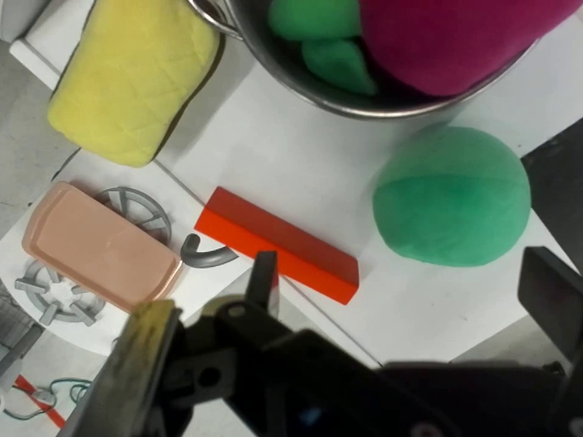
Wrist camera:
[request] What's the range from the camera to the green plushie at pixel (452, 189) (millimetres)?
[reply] Around 179 millimetres.
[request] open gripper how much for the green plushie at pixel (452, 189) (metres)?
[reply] Around 0.065 metres.
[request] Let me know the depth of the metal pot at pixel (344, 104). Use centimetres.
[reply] Around 17.1 centimetres.
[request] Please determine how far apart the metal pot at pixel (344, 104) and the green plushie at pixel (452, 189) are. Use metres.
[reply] Around 0.055 metres.
